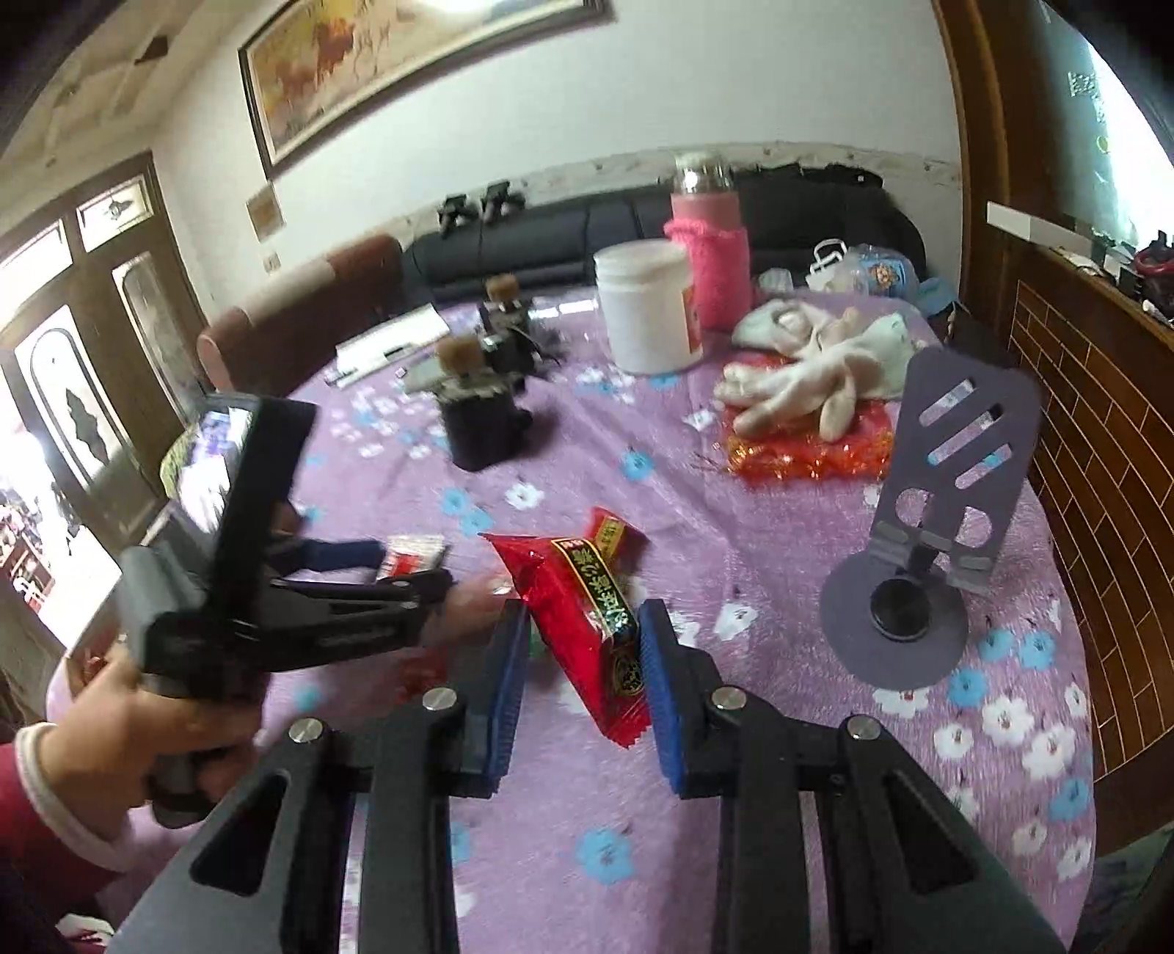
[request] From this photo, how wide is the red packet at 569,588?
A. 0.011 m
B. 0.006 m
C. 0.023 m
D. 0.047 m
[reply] C
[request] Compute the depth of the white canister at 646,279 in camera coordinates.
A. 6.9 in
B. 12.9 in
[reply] B
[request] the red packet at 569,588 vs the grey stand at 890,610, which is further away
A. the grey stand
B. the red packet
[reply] A
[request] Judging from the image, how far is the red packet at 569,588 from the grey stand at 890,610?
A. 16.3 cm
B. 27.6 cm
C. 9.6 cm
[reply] A
